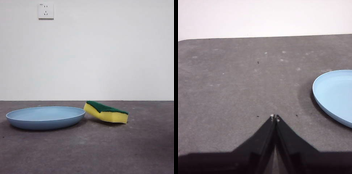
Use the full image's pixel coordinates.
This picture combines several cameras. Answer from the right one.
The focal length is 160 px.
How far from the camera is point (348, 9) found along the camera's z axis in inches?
27.45

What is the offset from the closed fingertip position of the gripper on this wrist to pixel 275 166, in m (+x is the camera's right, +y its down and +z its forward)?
(0.006, 0.080, 0.089)

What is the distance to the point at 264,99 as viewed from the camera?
0.350m

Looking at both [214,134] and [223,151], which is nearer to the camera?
[223,151]

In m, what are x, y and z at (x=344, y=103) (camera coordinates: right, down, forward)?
(0.159, 0.033, 0.321)

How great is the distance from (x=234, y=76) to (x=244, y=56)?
0.138 metres

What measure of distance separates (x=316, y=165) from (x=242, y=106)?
0.290 metres

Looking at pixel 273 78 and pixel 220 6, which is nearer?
pixel 273 78

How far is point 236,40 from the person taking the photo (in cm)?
71.5

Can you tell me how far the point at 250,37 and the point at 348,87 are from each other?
518 millimetres

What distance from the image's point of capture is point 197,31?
73.5 cm

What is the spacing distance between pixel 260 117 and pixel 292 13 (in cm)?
56.2

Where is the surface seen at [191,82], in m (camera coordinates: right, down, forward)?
(-0.182, -0.011, 0.422)

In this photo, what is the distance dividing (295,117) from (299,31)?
0.551m

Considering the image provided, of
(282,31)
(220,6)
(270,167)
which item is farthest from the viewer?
(282,31)

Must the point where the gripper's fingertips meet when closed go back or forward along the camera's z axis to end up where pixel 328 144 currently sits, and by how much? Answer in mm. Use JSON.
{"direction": "forward", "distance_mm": 115}

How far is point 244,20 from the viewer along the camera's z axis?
0.718 metres

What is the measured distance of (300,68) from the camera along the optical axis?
18.53 inches

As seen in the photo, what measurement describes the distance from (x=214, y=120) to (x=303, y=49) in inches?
16.74

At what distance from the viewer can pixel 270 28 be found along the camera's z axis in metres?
0.736

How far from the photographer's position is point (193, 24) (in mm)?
720

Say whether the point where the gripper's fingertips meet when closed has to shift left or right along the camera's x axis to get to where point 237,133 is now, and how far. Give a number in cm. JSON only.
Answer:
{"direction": "left", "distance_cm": 5.2}

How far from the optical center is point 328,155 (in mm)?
55

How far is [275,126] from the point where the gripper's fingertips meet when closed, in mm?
23

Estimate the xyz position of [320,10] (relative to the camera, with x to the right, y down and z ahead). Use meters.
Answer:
(0.238, -0.330, 0.700)

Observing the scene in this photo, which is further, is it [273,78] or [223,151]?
[273,78]

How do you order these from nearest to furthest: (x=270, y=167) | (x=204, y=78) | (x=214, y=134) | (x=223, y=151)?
(x=270, y=167), (x=223, y=151), (x=214, y=134), (x=204, y=78)
